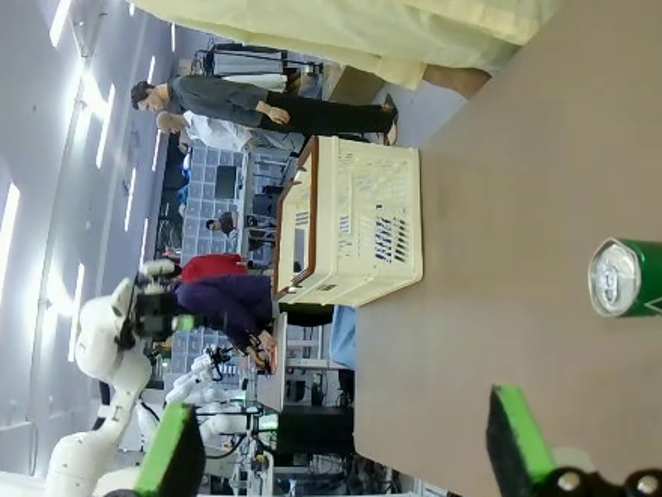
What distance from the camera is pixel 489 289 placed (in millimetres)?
791

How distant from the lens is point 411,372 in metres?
1.058

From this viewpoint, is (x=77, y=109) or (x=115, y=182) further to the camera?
(x=115, y=182)

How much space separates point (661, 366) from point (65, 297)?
4420 mm

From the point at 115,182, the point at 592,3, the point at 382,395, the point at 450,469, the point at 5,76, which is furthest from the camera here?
the point at 115,182

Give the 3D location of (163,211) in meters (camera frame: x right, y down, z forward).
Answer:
(-1.843, -0.405, 5.822)

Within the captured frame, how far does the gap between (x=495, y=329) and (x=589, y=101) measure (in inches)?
13.84

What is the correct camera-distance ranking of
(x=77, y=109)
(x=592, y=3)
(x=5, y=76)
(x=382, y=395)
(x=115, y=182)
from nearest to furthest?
(x=592, y=3), (x=382, y=395), (x=5, y=76), (x=77, y=109), (x=115, y=182)

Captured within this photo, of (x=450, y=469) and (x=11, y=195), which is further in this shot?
(x=11, y=195)

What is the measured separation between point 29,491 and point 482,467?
163.7cm

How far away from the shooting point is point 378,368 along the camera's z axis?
124.7 cm

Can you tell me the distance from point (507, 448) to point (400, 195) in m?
0.890

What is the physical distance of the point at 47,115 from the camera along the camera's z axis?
3402mm

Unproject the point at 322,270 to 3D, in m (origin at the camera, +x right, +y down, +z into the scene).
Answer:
(-0.014, 0.037, 0.922)

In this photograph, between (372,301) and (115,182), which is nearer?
(372,301)

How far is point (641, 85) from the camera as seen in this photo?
1.570 ft

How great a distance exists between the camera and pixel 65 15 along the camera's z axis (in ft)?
11.233

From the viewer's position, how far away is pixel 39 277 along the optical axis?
358.7cm

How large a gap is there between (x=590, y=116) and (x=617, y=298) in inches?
13.05

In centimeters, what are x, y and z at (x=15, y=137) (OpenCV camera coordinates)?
(-190.8, -67.2, 290.1)

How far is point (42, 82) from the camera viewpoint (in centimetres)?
324.1

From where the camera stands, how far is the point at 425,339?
100.5 centimetres

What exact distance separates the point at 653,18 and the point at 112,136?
17.108 ft
